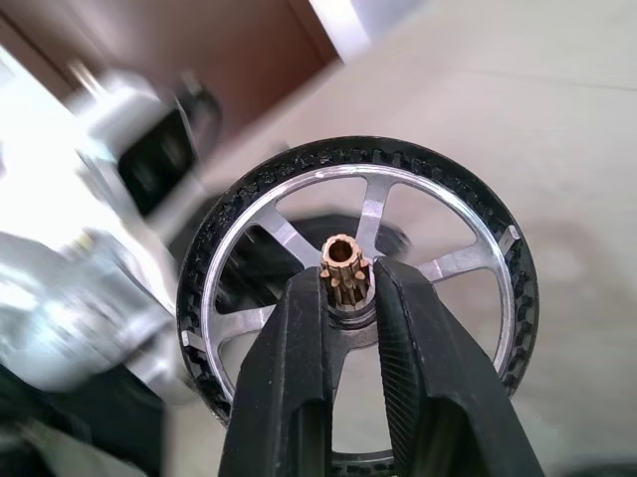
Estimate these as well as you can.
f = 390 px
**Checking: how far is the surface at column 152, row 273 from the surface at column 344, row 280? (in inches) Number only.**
4.4

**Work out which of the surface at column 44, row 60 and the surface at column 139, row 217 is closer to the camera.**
surface at column 139, row 217

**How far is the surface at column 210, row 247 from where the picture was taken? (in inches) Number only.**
4.7

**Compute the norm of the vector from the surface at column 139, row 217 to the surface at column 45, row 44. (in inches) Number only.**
40.6

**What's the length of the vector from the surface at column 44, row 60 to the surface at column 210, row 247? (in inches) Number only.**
42.4

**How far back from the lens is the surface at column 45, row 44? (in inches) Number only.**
35.3

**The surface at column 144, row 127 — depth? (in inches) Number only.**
5.6

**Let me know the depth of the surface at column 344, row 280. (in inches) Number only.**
3.5

